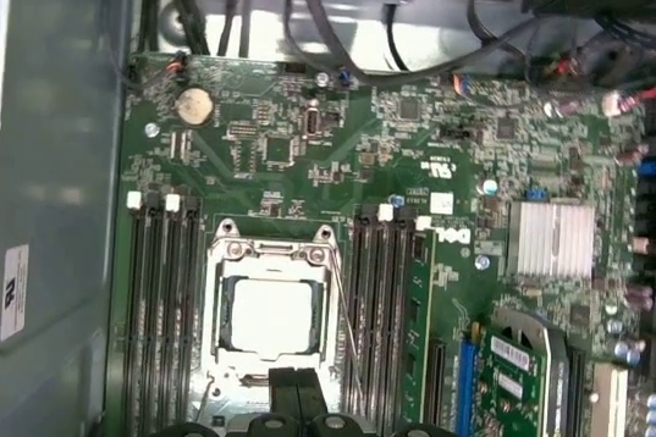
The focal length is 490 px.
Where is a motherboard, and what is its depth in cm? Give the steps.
Location: (417, 243)
Edges: (115, 248), (635, 286)
Span in the image = √((635 − 115)² + (286 − 248)²) = 521 px
Actual span ≈ 30.3 cm
Depth = focal length × actual span / span in the image = 490 × 30.3 / 521 = 28.5 cm
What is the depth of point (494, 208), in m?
0.276
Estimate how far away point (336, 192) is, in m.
0.277
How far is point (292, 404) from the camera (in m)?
0.128
